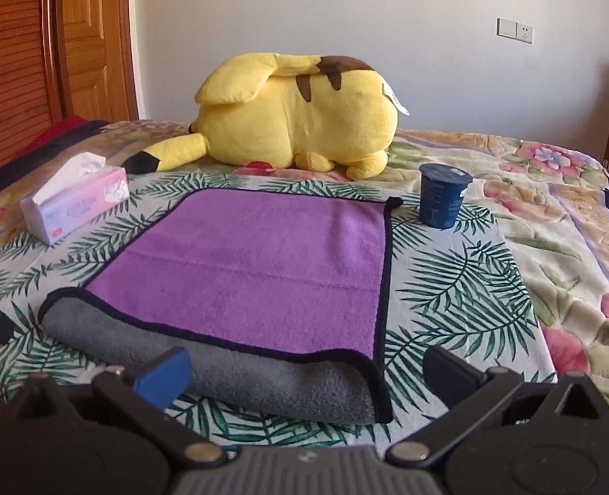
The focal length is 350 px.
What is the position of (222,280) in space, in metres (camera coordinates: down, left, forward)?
(0.030, 0.075, 0.314)

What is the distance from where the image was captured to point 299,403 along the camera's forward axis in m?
0.191

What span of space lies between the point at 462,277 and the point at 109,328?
324 millimetres

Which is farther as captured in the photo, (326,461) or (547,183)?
(547,183)

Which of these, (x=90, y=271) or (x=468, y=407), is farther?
(x=90, y=271)

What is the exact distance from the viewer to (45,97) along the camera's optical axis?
0.713 meters

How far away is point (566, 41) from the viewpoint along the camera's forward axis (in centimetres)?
102.5

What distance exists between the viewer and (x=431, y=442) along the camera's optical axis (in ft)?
0.184

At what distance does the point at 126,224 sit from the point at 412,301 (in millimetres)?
361

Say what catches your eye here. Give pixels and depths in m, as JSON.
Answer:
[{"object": "plush toy", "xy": [301, 116], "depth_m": 0.590}]

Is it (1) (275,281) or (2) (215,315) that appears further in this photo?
(1) (275,281)

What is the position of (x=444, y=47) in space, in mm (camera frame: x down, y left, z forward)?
(-867, -594, 1251)

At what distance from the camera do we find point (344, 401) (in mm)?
186

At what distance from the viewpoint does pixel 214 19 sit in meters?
1.419

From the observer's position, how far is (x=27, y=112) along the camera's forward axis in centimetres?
66.5

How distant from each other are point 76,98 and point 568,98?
2.252 m

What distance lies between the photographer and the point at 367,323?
0.880 feet

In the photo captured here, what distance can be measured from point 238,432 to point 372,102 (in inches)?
20.91
